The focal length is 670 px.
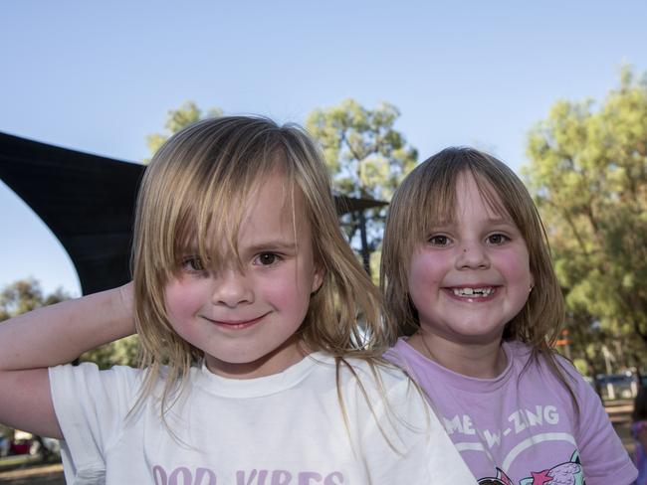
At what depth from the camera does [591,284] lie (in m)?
16.0

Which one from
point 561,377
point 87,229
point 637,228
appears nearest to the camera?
point 561,377

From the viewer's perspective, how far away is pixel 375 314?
1.39 meters

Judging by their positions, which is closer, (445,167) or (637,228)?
(445,167)

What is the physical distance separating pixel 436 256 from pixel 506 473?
0.53 meters

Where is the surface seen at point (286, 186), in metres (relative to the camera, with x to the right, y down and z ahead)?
(-0.07, -0.10, 1.26)

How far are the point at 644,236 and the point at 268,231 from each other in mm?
16345

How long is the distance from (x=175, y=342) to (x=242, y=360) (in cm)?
23

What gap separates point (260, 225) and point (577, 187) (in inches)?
673

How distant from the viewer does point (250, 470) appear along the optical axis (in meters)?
1.16

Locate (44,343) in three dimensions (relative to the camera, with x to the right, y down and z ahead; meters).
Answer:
(-0.53, 0.19, 1.27)

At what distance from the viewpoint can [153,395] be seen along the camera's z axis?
1.30 metres

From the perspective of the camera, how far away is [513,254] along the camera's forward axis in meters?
1.68

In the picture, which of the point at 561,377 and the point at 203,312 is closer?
the point at 203,312

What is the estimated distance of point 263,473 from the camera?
116cm

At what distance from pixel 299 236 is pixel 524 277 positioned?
73 cm

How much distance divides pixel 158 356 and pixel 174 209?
321 millimetres

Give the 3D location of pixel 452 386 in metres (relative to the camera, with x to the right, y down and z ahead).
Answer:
(0.31, 0.35, 1.65)

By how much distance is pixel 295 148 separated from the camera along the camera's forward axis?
135 cm

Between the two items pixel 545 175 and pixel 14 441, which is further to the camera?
pixel 14 441

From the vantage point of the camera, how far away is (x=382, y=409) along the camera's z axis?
46.1 inches

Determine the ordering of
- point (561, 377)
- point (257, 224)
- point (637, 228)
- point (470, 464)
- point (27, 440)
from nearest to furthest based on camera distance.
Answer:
point (257, 224), point (470, 464), point (561, 377), point (637, 228), point (27, 440)

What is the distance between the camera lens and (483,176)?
5.74 feet
